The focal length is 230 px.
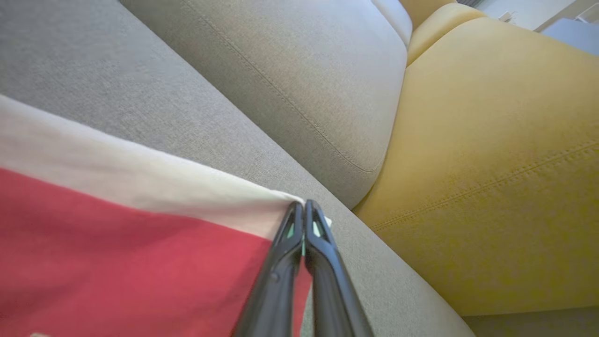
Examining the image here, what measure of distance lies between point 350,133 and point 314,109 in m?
0.08

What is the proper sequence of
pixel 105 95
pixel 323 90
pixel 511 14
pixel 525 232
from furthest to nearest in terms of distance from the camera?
pixel 511 14
pixel 323 90
pixel 525 232
pixel 105 95

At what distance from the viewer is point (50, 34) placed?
155 millimetres

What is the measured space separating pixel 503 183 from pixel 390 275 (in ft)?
0.69

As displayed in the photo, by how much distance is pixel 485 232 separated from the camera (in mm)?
319

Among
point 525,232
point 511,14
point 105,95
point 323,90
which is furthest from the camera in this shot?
point 511,14

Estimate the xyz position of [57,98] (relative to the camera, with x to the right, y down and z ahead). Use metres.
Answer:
(-0.153, -0.056, 0.138)

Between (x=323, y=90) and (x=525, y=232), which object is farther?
(x=323, y=90)

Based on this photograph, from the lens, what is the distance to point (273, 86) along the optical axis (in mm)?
360

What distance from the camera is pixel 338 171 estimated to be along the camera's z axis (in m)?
0.39

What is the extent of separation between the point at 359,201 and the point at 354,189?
3.2 centimetres

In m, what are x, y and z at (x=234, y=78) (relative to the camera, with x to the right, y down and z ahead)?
(-0.099, -0.165, 0.348)

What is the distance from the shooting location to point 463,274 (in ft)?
1.18

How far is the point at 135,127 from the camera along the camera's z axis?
15.5cm

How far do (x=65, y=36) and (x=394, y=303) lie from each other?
0.35 m

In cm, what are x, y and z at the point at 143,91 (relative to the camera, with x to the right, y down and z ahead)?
(-11.8, -7.2, 17.1)

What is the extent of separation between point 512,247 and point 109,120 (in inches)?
18.39

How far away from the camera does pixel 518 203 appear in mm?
289

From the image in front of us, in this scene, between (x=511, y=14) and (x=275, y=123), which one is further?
(x=511, y=14)

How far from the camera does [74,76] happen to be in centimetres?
15.0

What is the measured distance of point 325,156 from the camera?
383mm

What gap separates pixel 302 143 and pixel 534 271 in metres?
0.38
